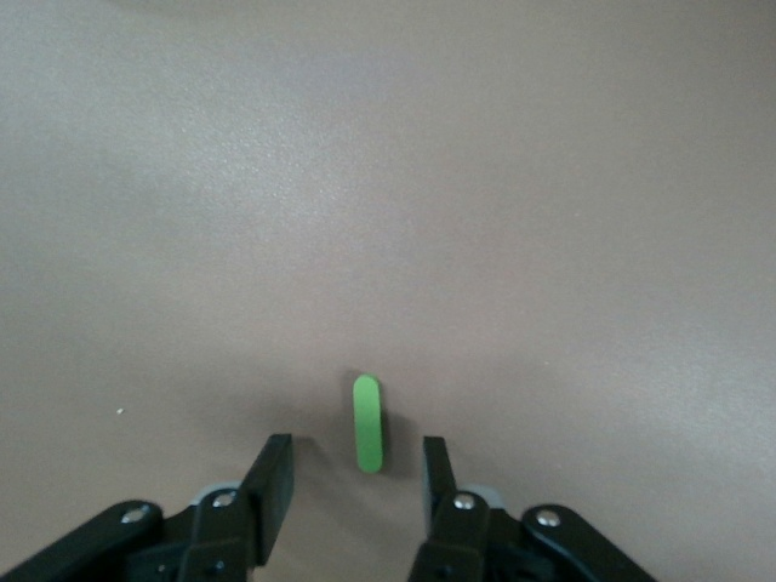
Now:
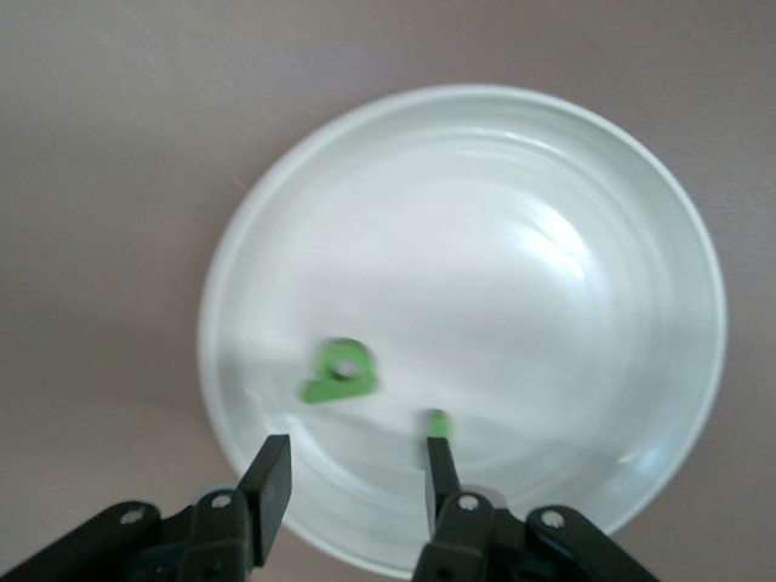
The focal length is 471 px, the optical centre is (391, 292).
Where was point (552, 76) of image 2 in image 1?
out of view
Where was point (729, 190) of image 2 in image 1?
out of view
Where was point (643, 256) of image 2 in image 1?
out of view
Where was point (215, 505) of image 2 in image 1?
on the gripper
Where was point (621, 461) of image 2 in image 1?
out of view
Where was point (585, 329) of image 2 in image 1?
out of view
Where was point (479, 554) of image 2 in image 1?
on the gripper
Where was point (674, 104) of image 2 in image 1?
out of view
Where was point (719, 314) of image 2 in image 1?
out of view
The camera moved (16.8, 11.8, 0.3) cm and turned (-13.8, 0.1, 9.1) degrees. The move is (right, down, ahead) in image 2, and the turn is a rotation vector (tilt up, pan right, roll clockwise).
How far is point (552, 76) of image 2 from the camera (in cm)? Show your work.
In image 1: out of view, so can't triangulate
Depth by eye ~ 18.3 cm
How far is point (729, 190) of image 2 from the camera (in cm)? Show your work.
In image 1: out of view, so can't triangulate
Depth by eye ~ 19.4 cm
